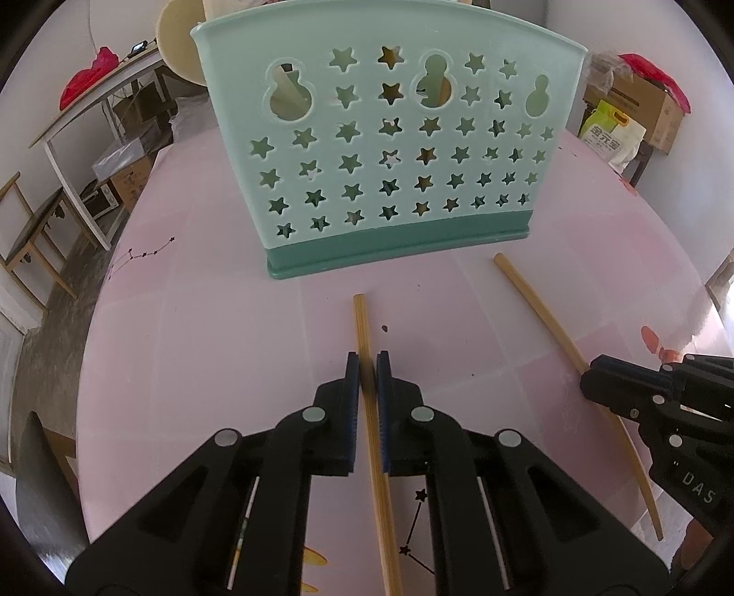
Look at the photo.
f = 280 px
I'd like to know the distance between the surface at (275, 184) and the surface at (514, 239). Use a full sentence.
As the crow flies, the surface at (275, 184) to the surface at (514, 239) is 161 millimetres.
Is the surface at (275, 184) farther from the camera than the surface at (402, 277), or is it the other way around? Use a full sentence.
Of the surface at (275, 184) and the surface at (402, 277), the one with the larger depth is the surface at (402, 277).
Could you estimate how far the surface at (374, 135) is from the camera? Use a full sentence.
Looking through the camera, the surface at (374, 135) is about 109 millimetres away.
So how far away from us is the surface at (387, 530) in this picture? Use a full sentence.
In camera coordinates, the surface at (387, 530) has a depth of 86 millimetres.
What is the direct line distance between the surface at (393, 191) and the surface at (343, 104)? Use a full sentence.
The 3D distance between the surface at (393, 191) and the surface at (343, 104) comes to 53 millimetres.
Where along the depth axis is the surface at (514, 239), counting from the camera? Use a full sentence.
The camera sees the surface at (514, 239) at a depth of 181 millimetres.
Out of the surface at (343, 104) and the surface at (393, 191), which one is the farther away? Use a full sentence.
Comparing the surface at (343, 104) with the surface at (393, 191), the object at greater depth is the surface at (393, 191).
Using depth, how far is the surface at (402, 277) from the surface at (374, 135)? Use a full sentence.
The direct distance between the surface at (402, 277) and the surface at (374, 135) works out to 83 millimetres.
